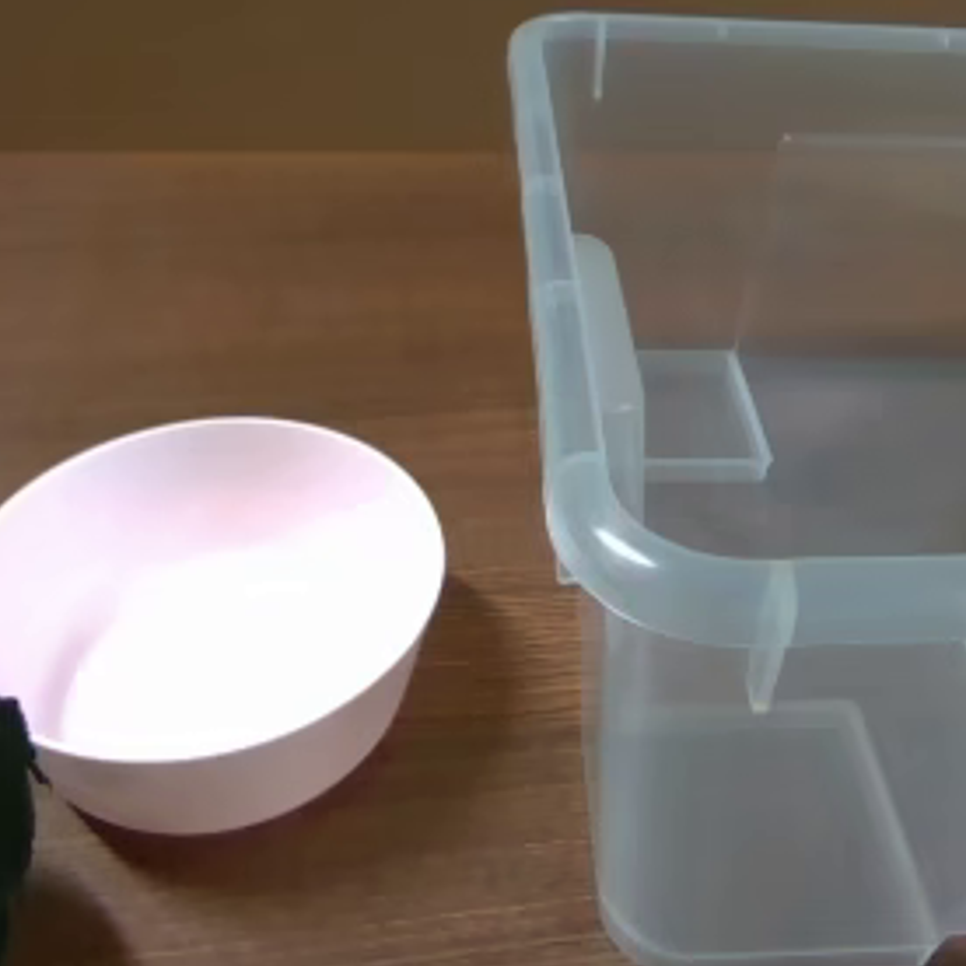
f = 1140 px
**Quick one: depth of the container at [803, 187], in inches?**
16.1

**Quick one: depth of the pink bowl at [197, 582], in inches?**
13.0

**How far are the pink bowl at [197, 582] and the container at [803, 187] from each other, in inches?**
9.6

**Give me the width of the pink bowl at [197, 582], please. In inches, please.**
4.5

